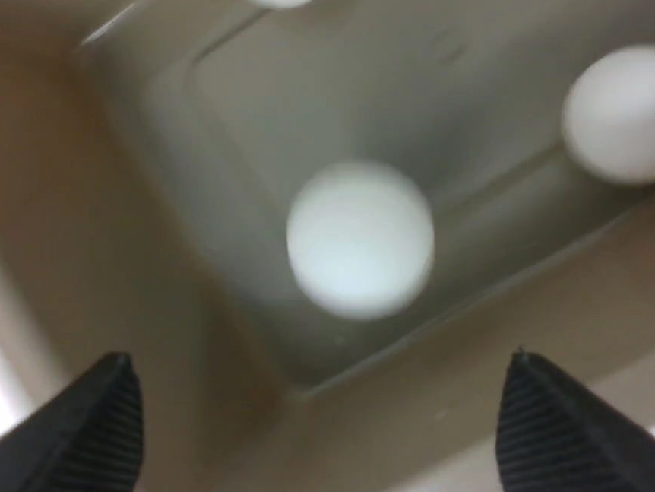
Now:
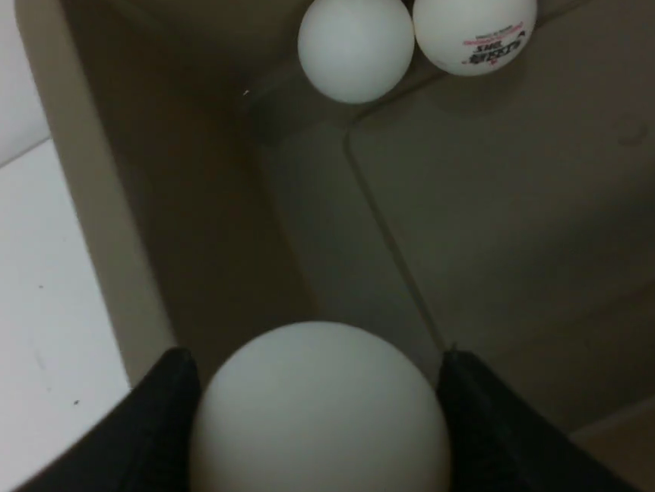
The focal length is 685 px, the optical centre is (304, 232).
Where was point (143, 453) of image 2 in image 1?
on the gripper
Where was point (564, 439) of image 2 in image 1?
on the gripper
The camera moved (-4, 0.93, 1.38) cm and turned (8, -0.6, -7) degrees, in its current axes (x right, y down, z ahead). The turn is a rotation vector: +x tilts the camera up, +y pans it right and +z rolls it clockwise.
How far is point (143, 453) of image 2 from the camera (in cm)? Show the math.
In image 1: it moves with the camera, so can't triangulate
Depth by eye ~ 8.4 cm
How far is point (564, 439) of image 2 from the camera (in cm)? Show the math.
In image 1: it moves with the camera, so can't triangulate
Depth by eye ~ 8.7 cm
